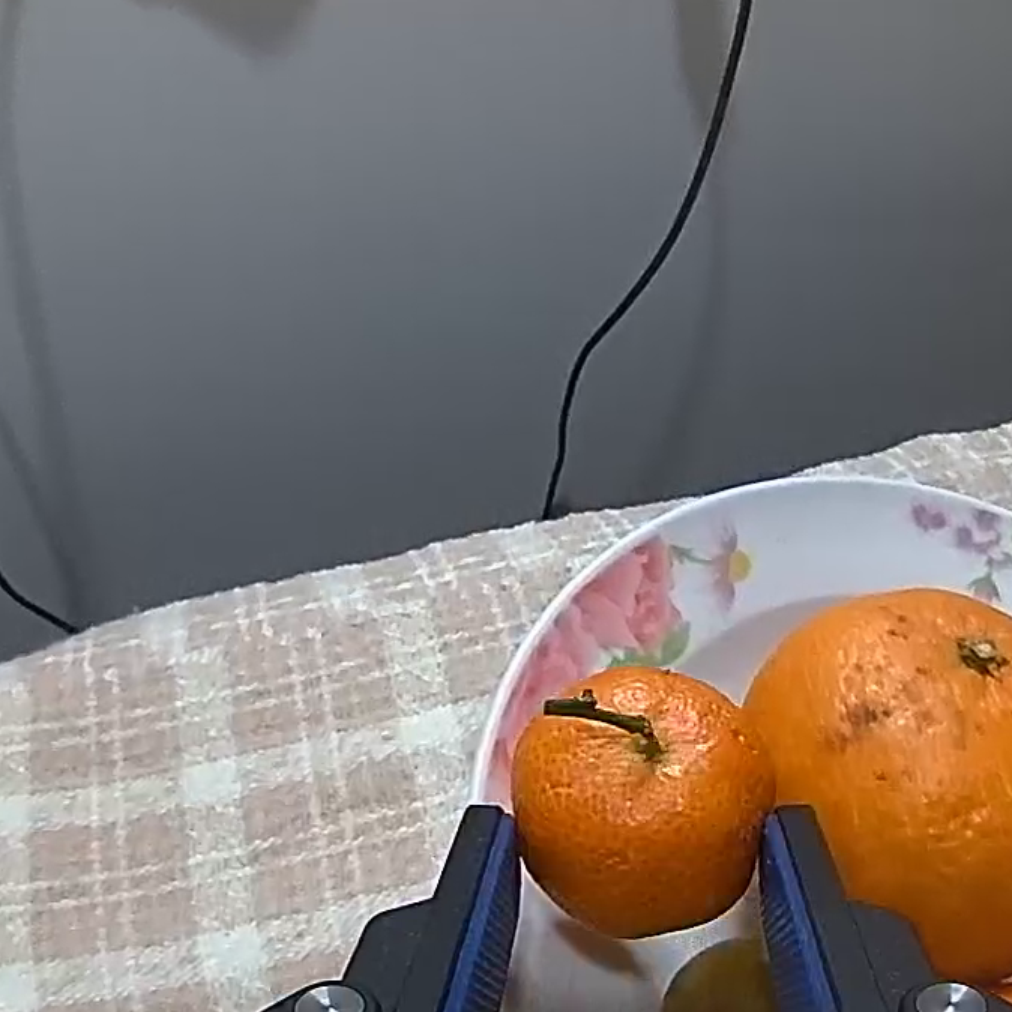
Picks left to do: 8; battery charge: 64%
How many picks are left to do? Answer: There are 8 picks left to do.
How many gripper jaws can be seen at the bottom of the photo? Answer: Two jaws
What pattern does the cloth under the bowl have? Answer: The cloth has a plaid pattern in pale pink and off-white.
How wide is the small mandarin at pixel <641, 823> from the gripper's point of view in m? Leave out the unit. Answer: 0.034
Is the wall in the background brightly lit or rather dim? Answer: Rather dim, with soft shadows
